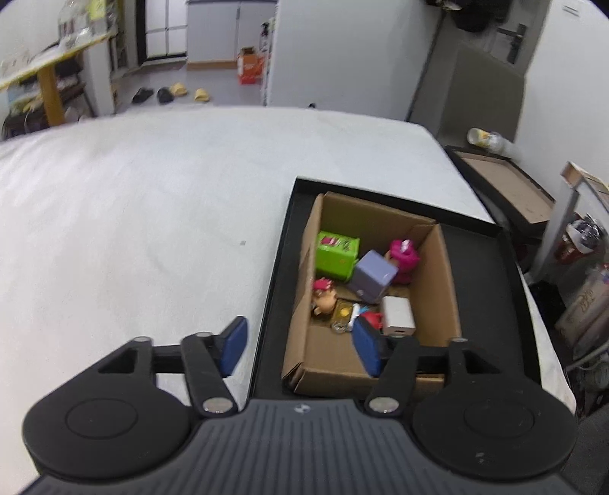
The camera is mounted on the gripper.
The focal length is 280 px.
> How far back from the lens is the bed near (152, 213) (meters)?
The bed near (152, 213) sits 0.396 m from the camera.
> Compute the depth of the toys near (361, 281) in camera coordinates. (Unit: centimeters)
Measured from the camera, the toys near (361, 281) is 32.3 cm away.
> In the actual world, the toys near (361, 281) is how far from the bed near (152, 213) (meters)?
The distance of the toys near (361, 281) from the bed near (152, 213) is about 0.325 m.
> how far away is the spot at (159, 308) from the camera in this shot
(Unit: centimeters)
The spot at (159, 308) sits 30.3 cm from the camera.
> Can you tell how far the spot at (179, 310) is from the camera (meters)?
The spot at (179, 310) appears at a camera distance of 0.306 m.
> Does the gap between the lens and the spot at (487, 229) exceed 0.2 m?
yes
